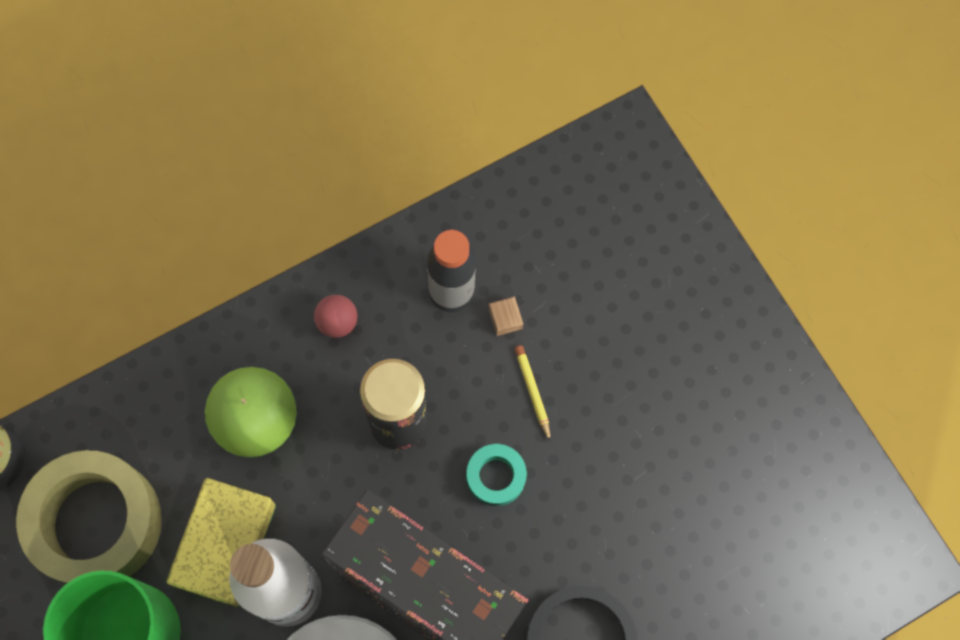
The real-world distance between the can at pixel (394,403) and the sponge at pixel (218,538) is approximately 0.7 ft.
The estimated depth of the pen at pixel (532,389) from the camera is 4.0 ft.
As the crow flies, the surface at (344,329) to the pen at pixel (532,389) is 0.6 ft.
